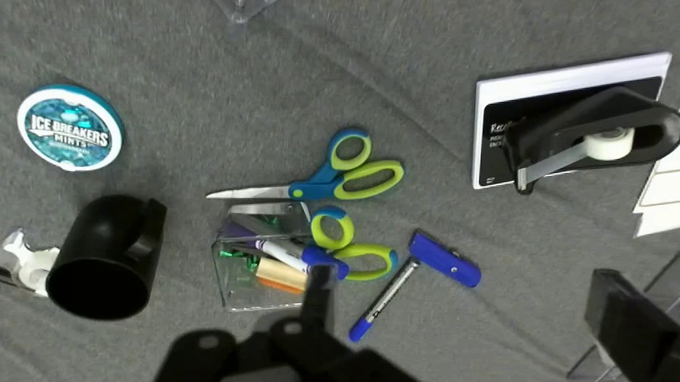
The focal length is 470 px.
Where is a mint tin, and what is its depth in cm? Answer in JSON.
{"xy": [70, 129], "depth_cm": 41.6}
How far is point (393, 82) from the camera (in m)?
0.45
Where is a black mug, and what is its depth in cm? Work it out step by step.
Pixel: (105, 227)
Opposite edges: (91, 319), (116, 194)
Span in the image = √((116 − 91)² + (319 − 194)²) = 127 px
Real span ≈ 12.3 cm
Depth = focal length × real span ÷ span in the image = 470 × 12.3 ÷ 127 = 45.5 cm
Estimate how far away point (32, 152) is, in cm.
44.1
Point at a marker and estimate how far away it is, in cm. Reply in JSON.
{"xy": [389, 296], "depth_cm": 62.8}
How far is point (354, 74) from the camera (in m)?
0.44
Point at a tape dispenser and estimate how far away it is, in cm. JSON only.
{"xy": [611, 103], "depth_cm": 44.4}
